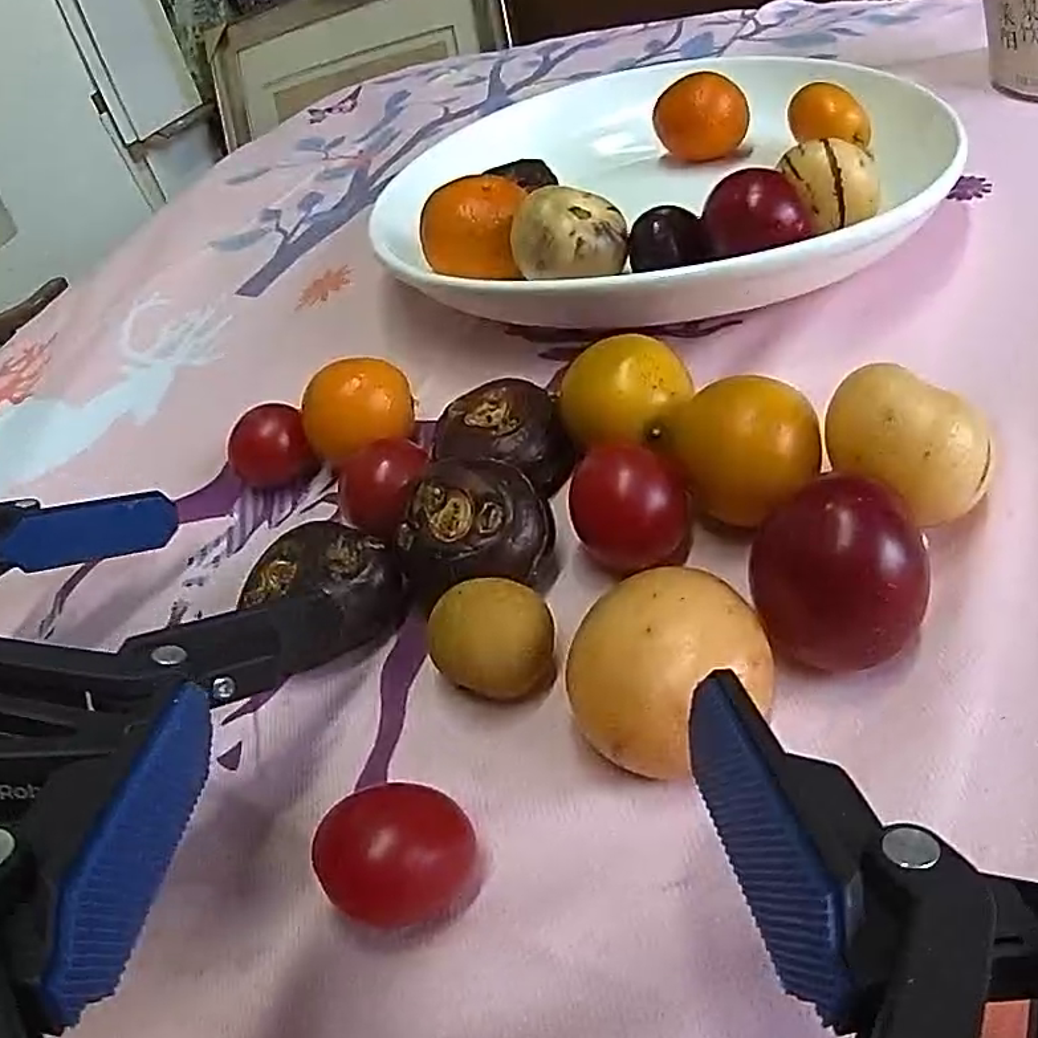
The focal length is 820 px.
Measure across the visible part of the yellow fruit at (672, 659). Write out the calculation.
True size ≈ 4.2 cm
Edges: (583, 741), (741, 598)
Apparent size = sqrt((741 - 583)^2 + (741 - 598)^2) = 213 px
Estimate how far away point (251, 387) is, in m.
0.343
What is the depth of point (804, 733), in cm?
15.1
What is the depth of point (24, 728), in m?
0.123
